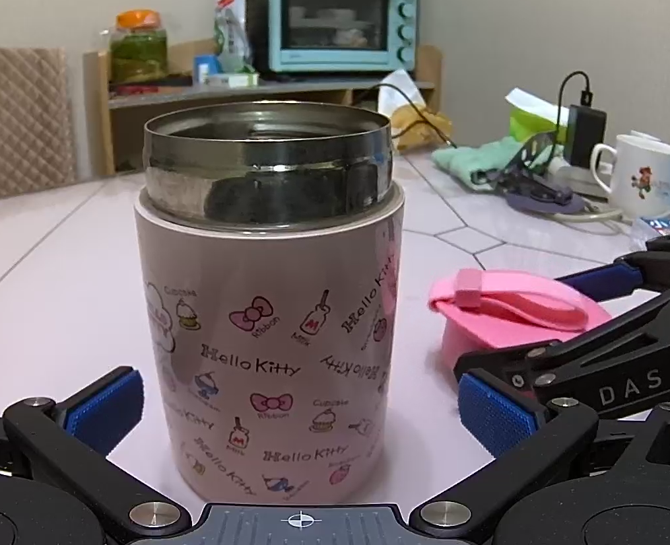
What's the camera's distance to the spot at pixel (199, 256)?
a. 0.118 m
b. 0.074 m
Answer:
a. 0.118 m
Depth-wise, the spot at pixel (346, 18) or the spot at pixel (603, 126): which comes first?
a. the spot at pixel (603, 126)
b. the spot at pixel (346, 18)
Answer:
a. the spot at pixel (603, 126)
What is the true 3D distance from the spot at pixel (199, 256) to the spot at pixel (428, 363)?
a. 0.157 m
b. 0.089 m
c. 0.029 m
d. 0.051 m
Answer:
a. 0.157 m
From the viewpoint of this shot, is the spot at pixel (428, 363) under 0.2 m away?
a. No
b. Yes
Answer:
a. No
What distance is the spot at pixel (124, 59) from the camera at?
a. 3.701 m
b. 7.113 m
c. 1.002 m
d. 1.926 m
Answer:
c. 1.002 m
